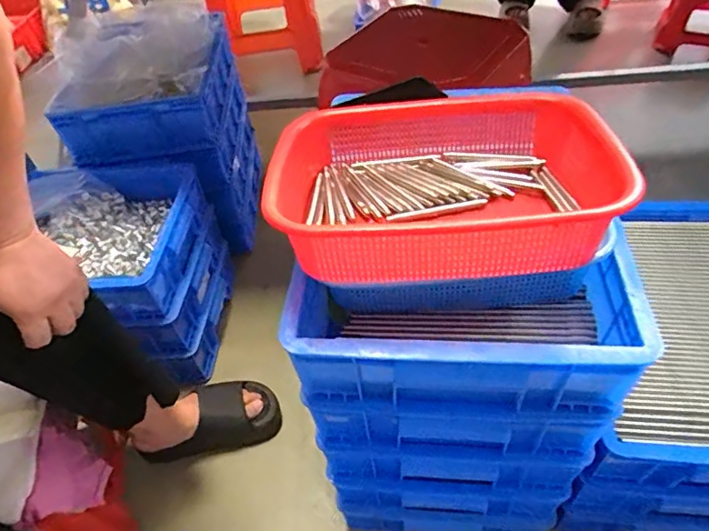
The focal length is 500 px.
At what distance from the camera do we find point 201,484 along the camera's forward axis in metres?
0.860

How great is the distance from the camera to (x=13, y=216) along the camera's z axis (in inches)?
16.78

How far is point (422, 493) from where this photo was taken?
63.2 centimetres

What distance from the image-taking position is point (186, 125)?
965mm

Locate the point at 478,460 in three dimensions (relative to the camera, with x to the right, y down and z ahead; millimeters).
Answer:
(138, 216, 557)

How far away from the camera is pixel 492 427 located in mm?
502

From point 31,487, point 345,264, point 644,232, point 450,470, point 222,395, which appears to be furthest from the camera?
point 222,395

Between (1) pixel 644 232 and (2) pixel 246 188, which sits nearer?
(1) pixel 644 232

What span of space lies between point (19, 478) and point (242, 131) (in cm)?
86.0

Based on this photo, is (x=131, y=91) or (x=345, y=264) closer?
(x=345, y=264)

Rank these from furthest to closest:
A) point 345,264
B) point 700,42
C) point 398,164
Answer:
point 700,42 → point 398,164 → point 345,264

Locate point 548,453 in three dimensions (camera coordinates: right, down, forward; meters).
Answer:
(0.208, 0.201, 0.539)

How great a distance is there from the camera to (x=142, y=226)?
91.6cm

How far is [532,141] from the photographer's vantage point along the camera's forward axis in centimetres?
50.2

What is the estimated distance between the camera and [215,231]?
105.7cm

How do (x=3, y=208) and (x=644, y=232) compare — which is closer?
(x=3, y=208)

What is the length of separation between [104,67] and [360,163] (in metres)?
0.765

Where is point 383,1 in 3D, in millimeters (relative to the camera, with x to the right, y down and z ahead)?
(97, -894, 1701)

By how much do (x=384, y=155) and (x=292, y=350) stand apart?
0.767ft

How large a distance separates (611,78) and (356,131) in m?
1.272

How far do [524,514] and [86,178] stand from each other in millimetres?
942

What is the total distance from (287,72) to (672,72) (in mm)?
1176

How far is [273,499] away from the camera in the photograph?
0.836 meters
